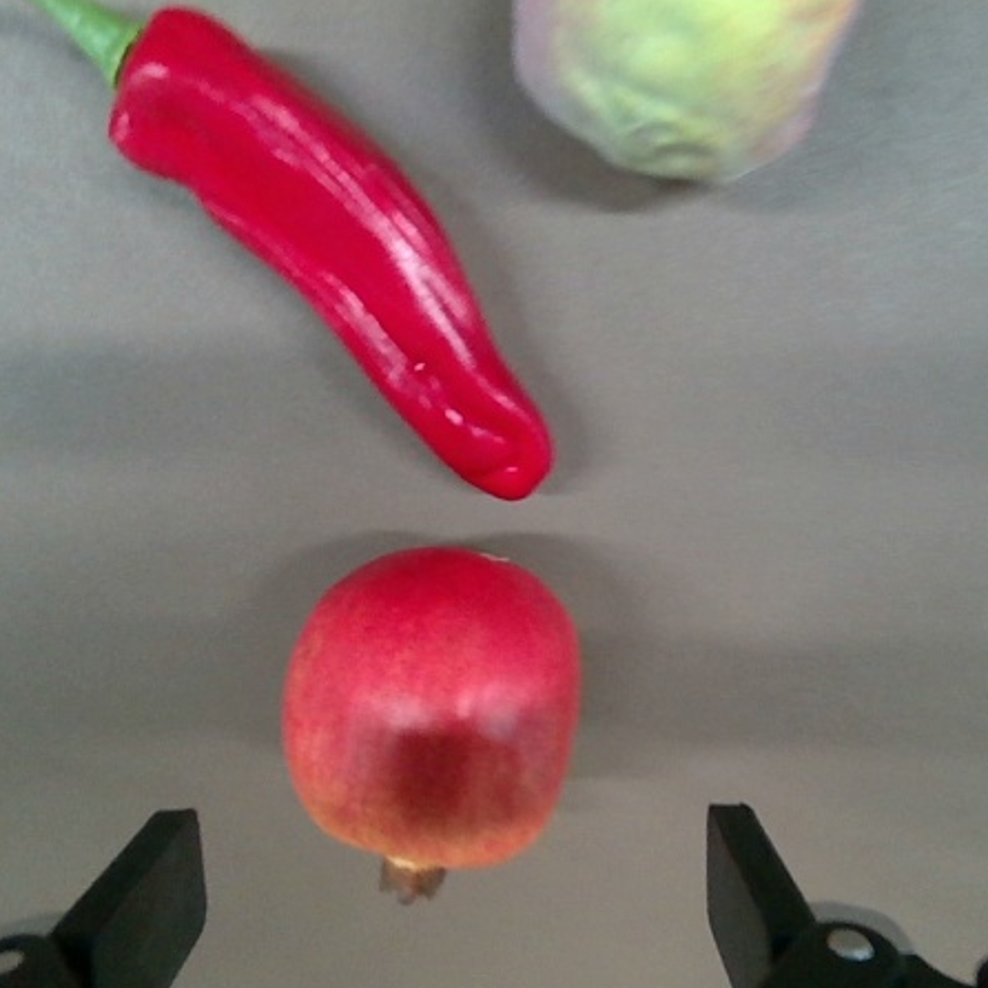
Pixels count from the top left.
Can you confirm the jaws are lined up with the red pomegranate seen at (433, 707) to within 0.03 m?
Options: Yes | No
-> Yes
